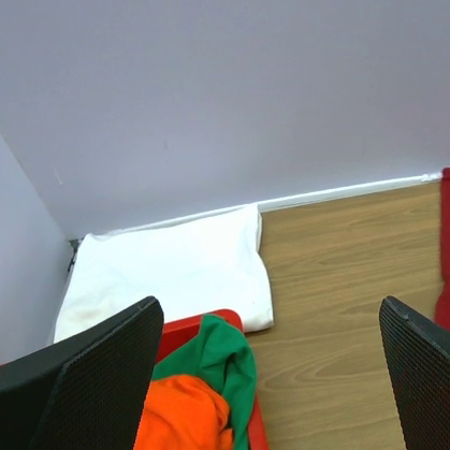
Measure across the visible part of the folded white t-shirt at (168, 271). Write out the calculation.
Actual span ≈ 26.9 cm
Opposite edges: (69, 277), (264, 266)
Span in pixels = √((264 - 69)² + (277 - 266)²) = 195 px
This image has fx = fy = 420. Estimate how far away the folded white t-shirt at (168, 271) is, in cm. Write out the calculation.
Distance from the camera = focal length · actual span / span in pixels = 420 · 26.9 / 195 = 57.9 cm
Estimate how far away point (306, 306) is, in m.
0.53
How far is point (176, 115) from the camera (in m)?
0.60
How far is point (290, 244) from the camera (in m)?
0.62
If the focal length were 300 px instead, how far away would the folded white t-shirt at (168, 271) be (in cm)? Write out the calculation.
Distance from the camera = focal length · actual span / span in pixels = 300 · 26.9 / 195 = 41.4 cm
